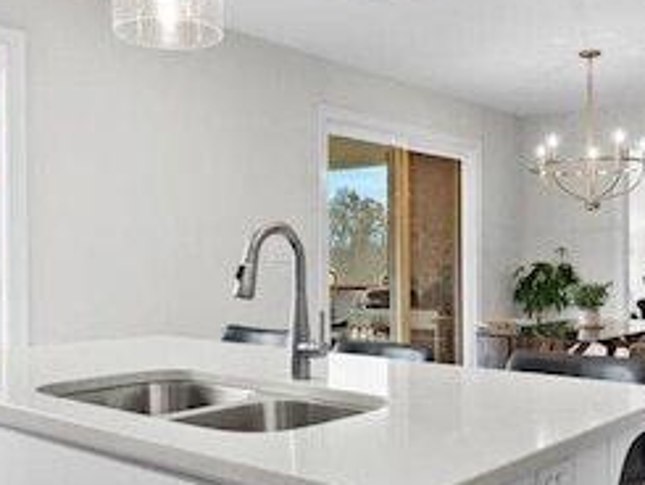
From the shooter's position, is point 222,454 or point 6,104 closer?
point 222,454

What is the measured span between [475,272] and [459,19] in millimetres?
2578

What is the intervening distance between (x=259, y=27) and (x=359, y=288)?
1986 millimetres

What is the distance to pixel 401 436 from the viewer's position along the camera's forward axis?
124 centimetres

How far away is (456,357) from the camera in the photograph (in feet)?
21.4

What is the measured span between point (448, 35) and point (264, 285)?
69.4 inches

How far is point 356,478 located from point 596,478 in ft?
1.92

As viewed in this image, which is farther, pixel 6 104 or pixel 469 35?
pixel 469 35

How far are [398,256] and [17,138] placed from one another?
314 centimetres

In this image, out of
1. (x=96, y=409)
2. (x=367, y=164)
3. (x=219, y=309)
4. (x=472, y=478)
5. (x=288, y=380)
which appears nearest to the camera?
(x=472, y=478)

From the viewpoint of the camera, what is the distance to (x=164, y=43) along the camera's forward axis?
234cm

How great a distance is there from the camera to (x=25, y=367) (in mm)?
2050

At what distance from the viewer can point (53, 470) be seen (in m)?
1.45

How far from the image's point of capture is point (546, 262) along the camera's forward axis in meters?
6.59

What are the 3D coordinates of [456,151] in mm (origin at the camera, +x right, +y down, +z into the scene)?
(1069, -703, 6142)

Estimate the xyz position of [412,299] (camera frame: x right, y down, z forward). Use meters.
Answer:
(0.71, 0.44, 6.05)

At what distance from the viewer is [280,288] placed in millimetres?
4676

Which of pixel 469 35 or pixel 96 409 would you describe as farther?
pixel 469 35

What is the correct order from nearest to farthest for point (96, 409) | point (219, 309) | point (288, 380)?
point (96, 409) → point (288, 380) → point (219, 309)

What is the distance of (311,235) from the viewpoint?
190 inches

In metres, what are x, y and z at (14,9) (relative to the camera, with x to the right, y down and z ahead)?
(-1.29, -0.98, 3.53)

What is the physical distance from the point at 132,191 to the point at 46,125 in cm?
51

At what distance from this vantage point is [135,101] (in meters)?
3.94
